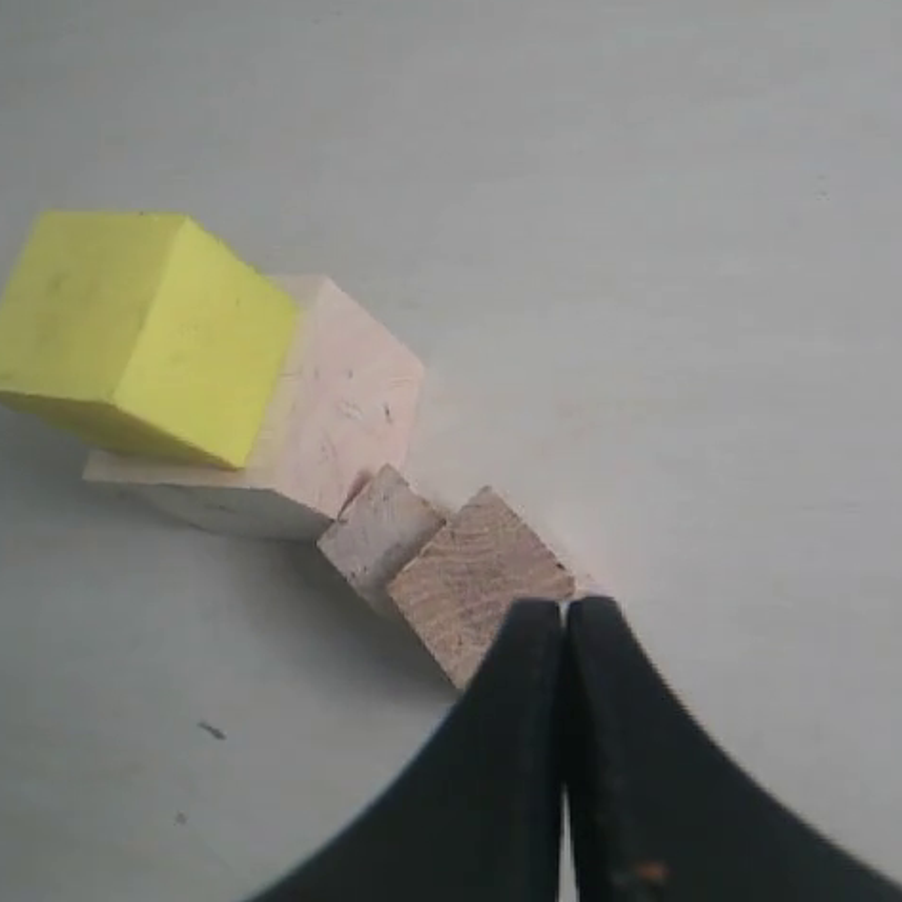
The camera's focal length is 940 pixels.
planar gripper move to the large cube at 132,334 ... left 4.6 in; up 0.0 in
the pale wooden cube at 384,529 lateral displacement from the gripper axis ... left 2.3 in
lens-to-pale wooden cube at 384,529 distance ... 12.8 in
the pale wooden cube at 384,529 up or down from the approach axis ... down
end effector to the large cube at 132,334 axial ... 6.2 in
